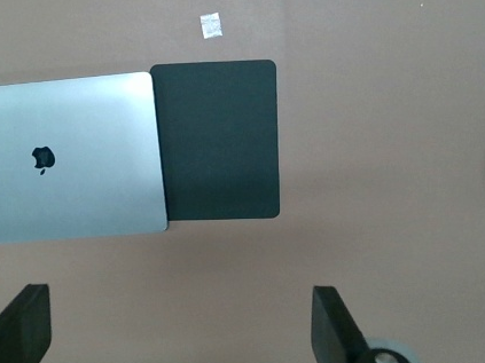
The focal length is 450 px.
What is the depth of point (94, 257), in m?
0.607
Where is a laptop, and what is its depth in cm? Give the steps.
Pixel: (44, 160)
Opposite edges: (39, 83), (54, 238)
Apparent size = √((54 − 39)² + (238 − 83)²) = 156 px
True size ≈ 20.8 cm
Depth = focal length × true size ÷ apparent size = 450 × 20.8 ÷ 156 = 60.0 cm
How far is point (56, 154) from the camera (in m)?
0.581
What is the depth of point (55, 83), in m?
0.573
